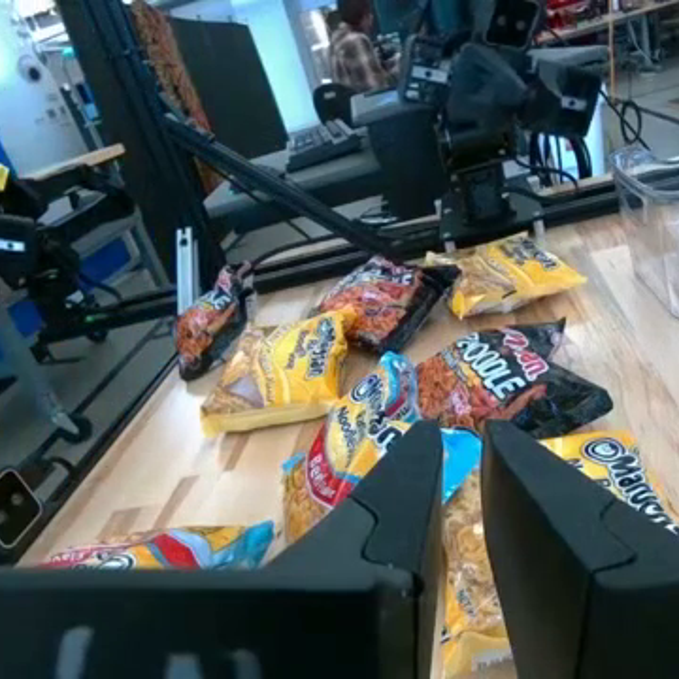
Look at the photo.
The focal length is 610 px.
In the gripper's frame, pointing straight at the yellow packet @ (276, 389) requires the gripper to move down.
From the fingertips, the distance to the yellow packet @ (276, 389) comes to 383 mm.
